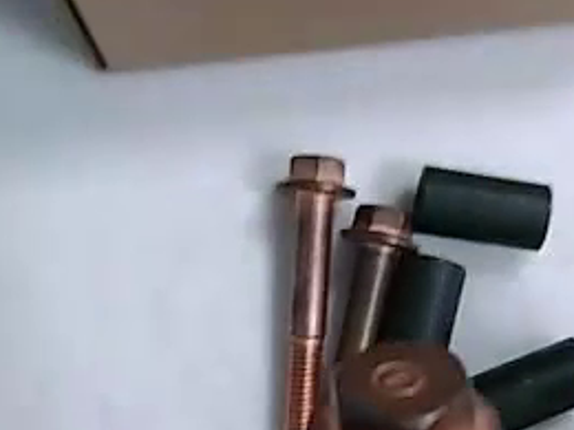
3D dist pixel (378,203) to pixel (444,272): 26 millimetres
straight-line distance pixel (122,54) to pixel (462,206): 94 millimetres
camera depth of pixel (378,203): 266 millimetres
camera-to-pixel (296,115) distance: 279 millimetres
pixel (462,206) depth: 257 millimetres
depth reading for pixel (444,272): 255 millimetres
